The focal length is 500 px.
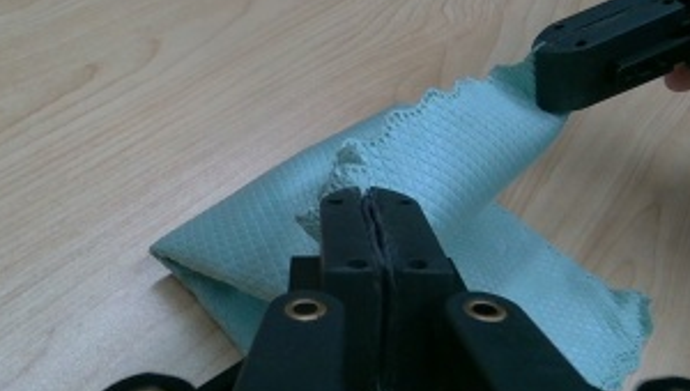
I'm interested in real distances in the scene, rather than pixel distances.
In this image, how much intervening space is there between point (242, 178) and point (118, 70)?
0.08m

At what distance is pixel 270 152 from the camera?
8.14 inches

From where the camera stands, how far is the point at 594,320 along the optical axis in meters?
0.20

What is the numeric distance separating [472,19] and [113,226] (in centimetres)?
25.6

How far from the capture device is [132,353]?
0.14 metres

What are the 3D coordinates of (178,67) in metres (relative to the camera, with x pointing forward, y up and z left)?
(0.225, 0.058, 0.076)

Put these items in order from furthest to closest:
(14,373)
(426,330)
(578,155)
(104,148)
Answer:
(578,155)
(104,148)
(14,373)
(426,330)

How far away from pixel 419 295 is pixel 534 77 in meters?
0.11

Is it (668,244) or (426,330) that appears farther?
(668,244)

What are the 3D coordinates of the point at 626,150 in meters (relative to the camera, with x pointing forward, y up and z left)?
(0.275, 0.024, -0.150)

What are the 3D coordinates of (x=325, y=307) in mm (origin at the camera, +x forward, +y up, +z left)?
(72, -16, 3)

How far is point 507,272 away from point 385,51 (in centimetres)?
13.9

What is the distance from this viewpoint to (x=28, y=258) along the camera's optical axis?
0.15 metres

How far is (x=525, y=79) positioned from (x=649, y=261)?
4.75 inches

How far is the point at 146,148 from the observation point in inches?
7.52

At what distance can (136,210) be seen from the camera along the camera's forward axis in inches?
6.78

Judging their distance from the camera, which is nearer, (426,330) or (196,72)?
(426,330)

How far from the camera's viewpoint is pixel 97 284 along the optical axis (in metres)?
0.15

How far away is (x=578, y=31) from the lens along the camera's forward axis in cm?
15.3

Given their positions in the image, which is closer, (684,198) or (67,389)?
(67,389)

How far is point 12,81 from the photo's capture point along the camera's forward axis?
19.4 cm

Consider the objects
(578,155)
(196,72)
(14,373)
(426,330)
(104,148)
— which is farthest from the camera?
(578,155)

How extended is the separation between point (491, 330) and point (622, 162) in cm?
23.7
